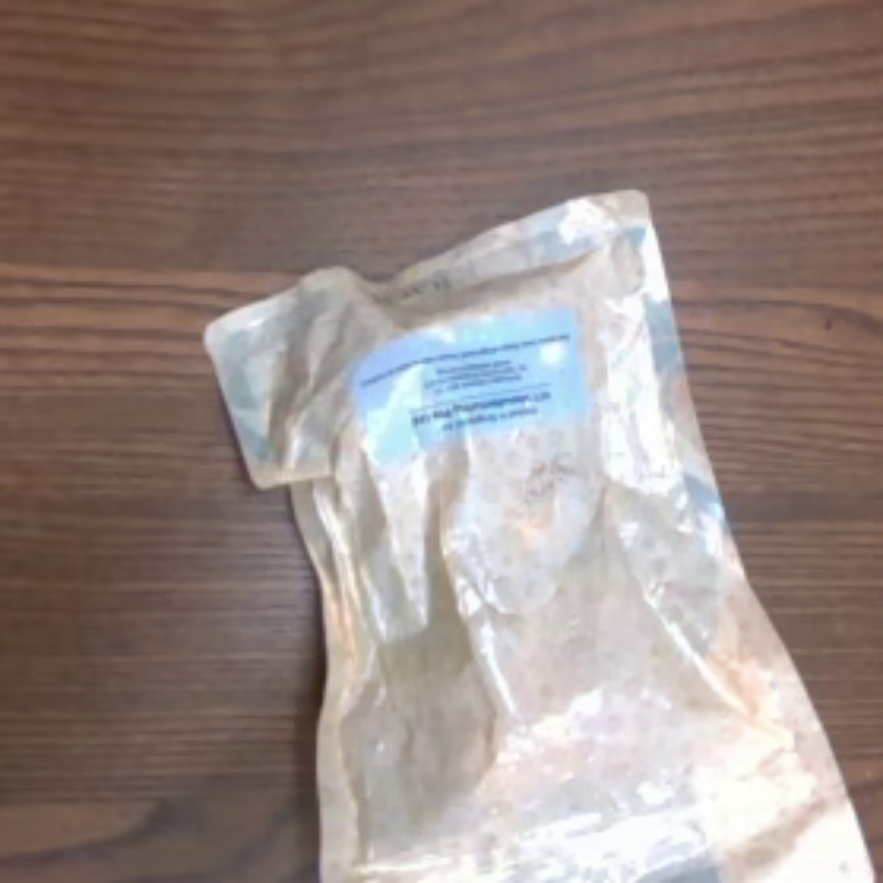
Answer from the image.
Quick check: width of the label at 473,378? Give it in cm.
3.2cm
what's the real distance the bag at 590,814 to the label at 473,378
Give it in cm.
13.2cm
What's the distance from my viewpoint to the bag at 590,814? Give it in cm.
29.7cm
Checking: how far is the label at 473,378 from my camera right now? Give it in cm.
30.6cm
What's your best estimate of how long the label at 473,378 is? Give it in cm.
7.3cm
